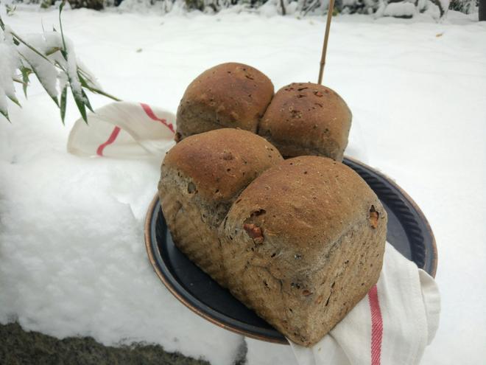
Q: camera to the spot at pixel (476, 124) longer than camera to the brown bread loaf near (274, 228)?
A: yes
Q: Distance, the brown bread loaf near (274, 228) to the dark ceramic plate near (236, 311)?
A: ~10.2 centimetres
Q: What's the camera's distance to the white kitchen towel near (123, 132)?
A: 71.7 centimetres.
Q: The dark ceramic plate near (236, 311) or the spot at pixel (75, 142), farther from camera?
A: I think the spot at pixel (75, 142).
Q: The spot at pixel (242, 228) vs the spot at pixel (125, 303): is the first one nearer the camera?
A: yes
Q: How far is the spot at pixel (476, 124) located from the white kitchen towel near (123, 132)?
A: Roughly 53.8 centimetres.
